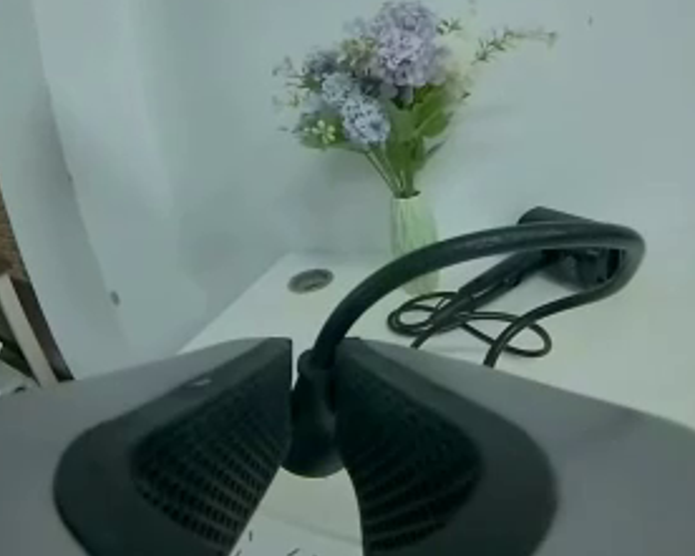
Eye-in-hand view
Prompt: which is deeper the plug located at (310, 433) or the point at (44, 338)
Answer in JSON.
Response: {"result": "point at (44, 338)"}

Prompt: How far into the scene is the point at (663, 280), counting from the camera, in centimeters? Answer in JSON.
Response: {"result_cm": 38.1}

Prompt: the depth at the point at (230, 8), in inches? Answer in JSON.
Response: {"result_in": 19.4}

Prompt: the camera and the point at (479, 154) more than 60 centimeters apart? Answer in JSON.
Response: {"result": false}

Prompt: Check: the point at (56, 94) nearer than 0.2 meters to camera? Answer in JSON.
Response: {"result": false}

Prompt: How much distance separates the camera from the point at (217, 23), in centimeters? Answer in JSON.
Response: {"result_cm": 51.5}

